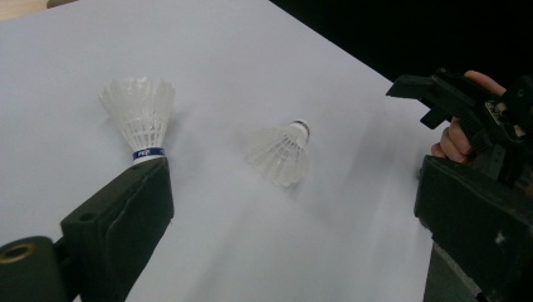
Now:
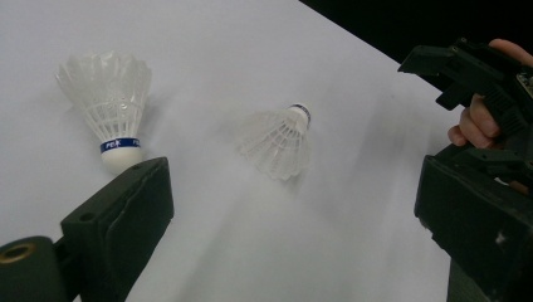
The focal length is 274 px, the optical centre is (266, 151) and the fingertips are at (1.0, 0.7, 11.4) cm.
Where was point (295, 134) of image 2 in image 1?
[295, 146]
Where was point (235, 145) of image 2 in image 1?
[244, 155]
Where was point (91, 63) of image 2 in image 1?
[129, 86]
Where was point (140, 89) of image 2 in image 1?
[166, 107]
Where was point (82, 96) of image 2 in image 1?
[120, 112]
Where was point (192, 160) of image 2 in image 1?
[207, 167]
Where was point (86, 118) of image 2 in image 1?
[122, 130]
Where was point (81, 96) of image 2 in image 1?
[119, 112]
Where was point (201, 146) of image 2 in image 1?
[215, 155]
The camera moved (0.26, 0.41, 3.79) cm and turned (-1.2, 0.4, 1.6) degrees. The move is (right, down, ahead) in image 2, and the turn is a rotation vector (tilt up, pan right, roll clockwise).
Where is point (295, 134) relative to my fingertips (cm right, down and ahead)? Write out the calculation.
Match in image 1: (295, 146)
Lens distortion: small
With the camera's turn undone = (295, 146) rotated by (1.2, -0.4, -1.6) degrees = (293, 139)
Parallax in y = 139 − 134 = 5 px, too small to triangulate
Depth ≈ 27.3 cm
Right of the camera = (x − centre x) × depth / focal length = (295 − 266) × 27.3 / 274 = 2.9 cm
Down from the camera = (y − centre y) × depth / focal length = (134 − 151) × 27.3 / 274 = -1.7 cm
From the fingertips = (right, down, depth) − fingertips = (2.9, -1.7, 27.3) − (1.0, 0.7, 11.4) = (1.9, -2.4, 15.9) cm
Is that point where the fingertips would close? no
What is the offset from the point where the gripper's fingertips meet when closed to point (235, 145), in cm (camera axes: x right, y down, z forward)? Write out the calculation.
Match in image 1: (244, 155)
Lens distortion: small
With the camera's turn undone = (244, 155) rotated by (1.2, -0.4, -1.6) degrees = (242, 150)
Parallax in x = 242 − 235 = 7 px, too small to triangulate
Depth ≈ 24.6 cm
Right of the camera = (x − centre x) × depth / focal length = (235 − 266) × 24.6 / 274 = -2.8 cm
Down from the camera = (y − centre y) × depth / focal length = (145 − 151) × 24.6 / 274 = -0.5 cm
From the fingertips = (right, down, depth) − fingertips = (-2.8, -0.5, 24.6) − (1.0, 0.7, 11.4) = (-3.8, -1.2, 13.2) cm
Is that point where the fingertips would close? no
